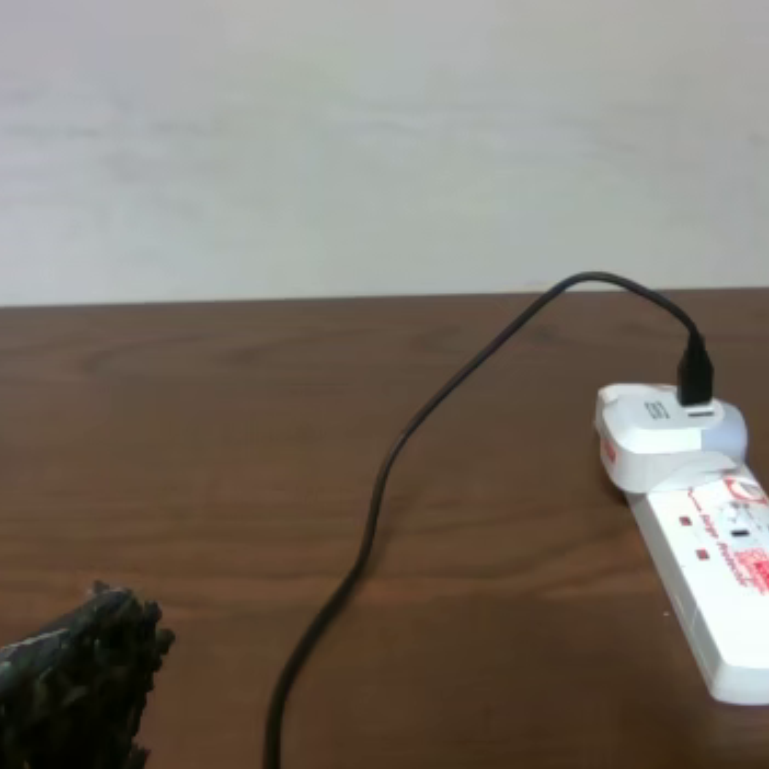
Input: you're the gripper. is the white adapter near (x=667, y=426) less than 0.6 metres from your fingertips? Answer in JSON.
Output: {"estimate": true}
